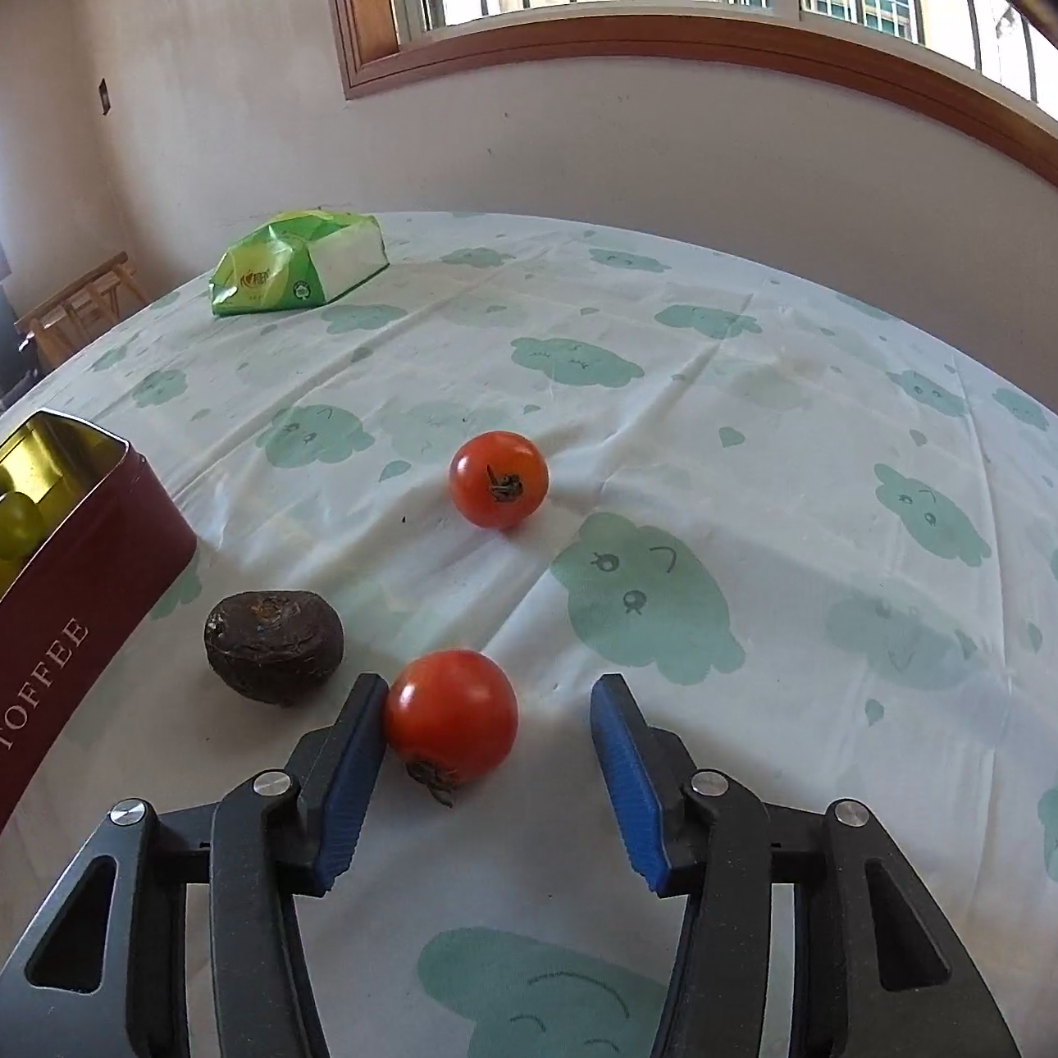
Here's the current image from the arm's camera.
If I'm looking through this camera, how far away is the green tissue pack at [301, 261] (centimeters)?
~30.5 cm
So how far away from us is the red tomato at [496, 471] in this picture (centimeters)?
~15.3 cm
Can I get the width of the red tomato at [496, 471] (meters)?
~0.031 m
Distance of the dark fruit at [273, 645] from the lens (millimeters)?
~118 mm
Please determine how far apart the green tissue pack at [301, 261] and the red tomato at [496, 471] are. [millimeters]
~280 mm
